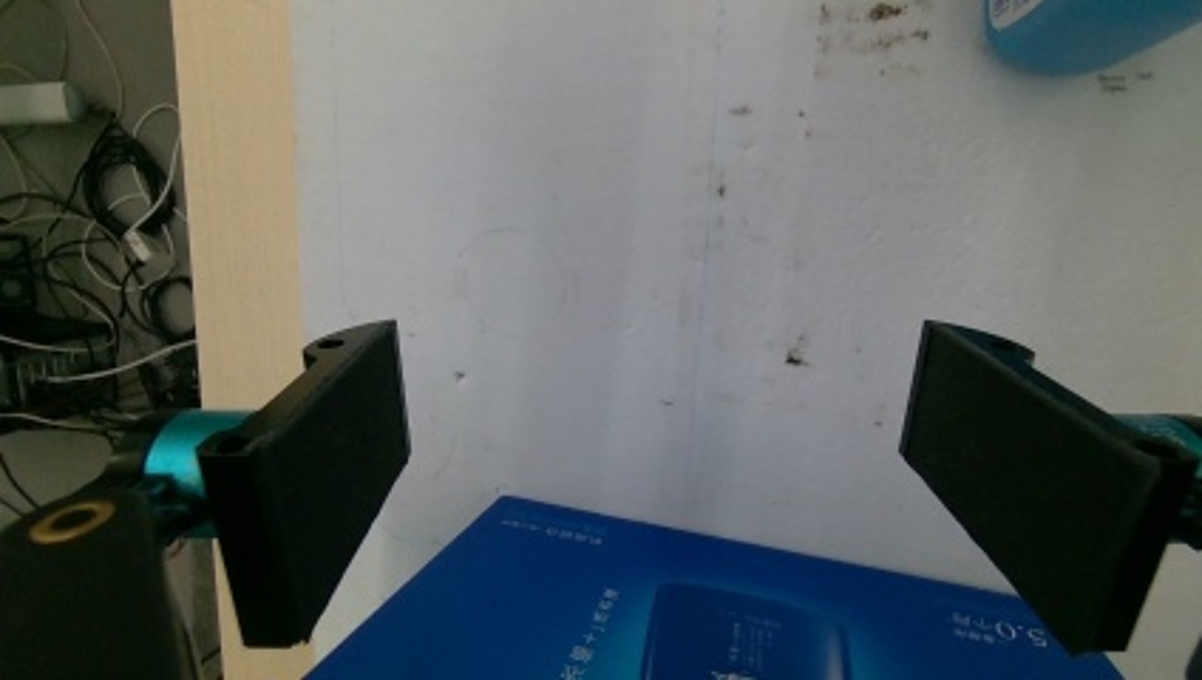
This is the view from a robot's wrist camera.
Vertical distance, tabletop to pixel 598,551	0.03 m.
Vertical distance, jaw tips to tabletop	0.15 m.
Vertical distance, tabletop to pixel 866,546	0.00 m.
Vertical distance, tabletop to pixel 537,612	0.08 m.
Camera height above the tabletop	0.26 m.
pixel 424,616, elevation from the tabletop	0.10 m.
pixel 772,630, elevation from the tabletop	0.06 m.
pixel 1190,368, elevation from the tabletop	0.00 m.
